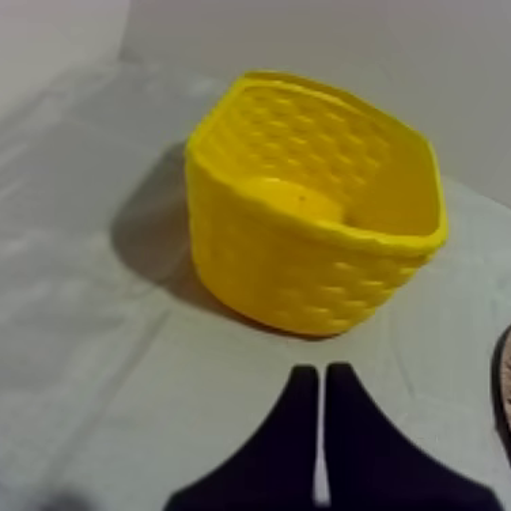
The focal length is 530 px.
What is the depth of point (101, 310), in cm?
35.6
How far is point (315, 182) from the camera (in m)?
0.538
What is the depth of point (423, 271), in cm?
51.7
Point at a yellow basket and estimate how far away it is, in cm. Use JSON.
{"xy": [292, 250], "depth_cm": 32.5}
